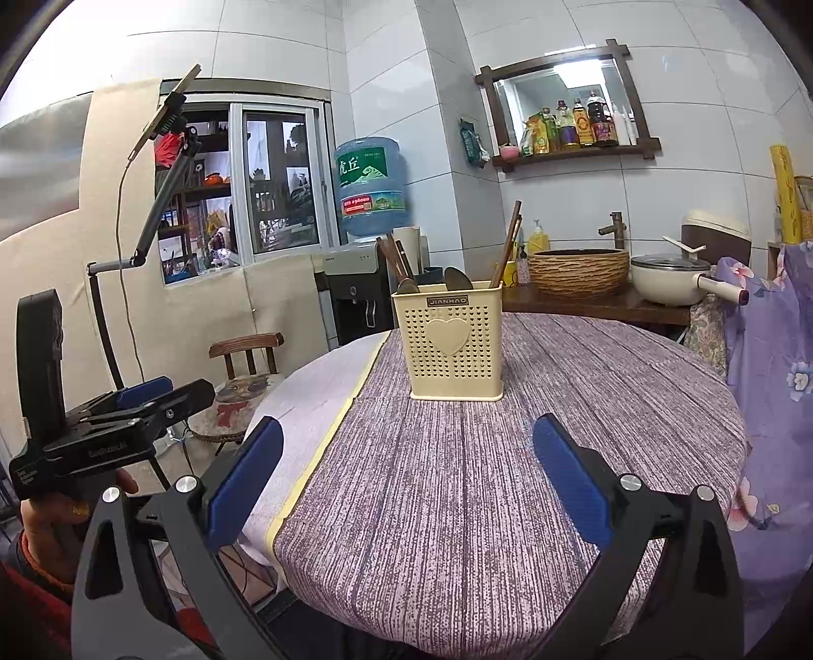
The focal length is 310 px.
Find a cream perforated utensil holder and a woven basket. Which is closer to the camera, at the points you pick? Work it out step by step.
Cream perforated utensil holder: pixel (455, 345), depth ~ 40.1 cm
Woven basket: pixel (579, 269), depth ~ 82.7 cm
Comparison: 40.1 < 82.7
Closer to the camera: cream perforated utensil holder
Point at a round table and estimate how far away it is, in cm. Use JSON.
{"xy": [584, 406], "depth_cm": 34.7}
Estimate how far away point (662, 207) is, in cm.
85.7
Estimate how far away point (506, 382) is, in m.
0.452
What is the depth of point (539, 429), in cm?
11.0
